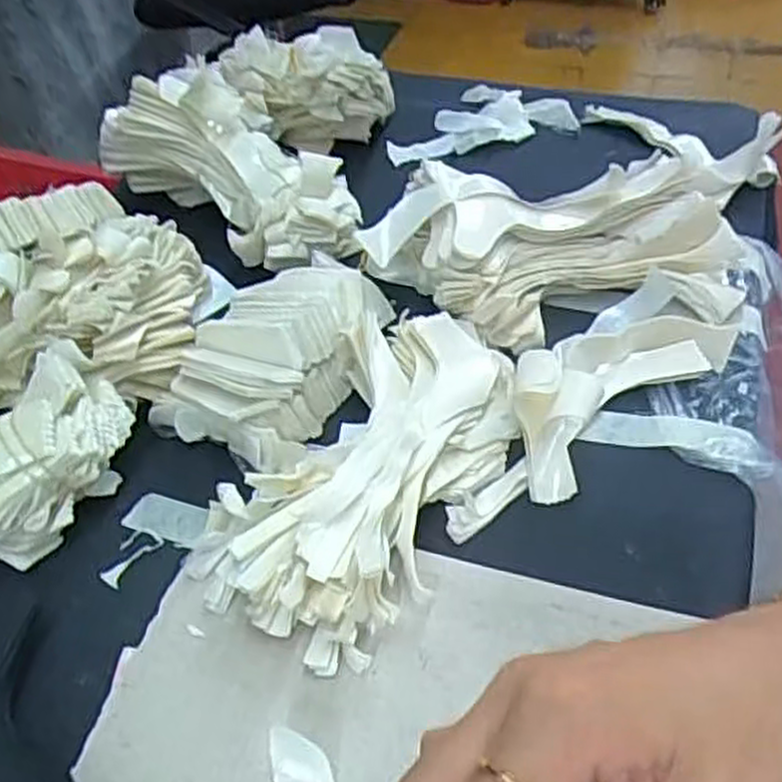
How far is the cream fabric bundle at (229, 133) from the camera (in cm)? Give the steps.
Edges: (105, 112), (394, 112)
Actual span ≈ 22.1 cm
Apparent span = 394 - 105 = 289 px
Focal length ≈ 800 px
Distance = focal length * actual span / apparent span = 800 * 22.1 / 289 = 61.2 cm
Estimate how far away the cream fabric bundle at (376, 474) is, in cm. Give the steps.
Edges: (472, 331), (252, 625)
Actual span ≈ 19.7 cm
Apparent span = sqrt((472 - 252)^2 + (625 - 331)^2) = 367 px
Distance = focal length * actual span / apparent span = 800 * 19.7 / 367 = 42.9 cm
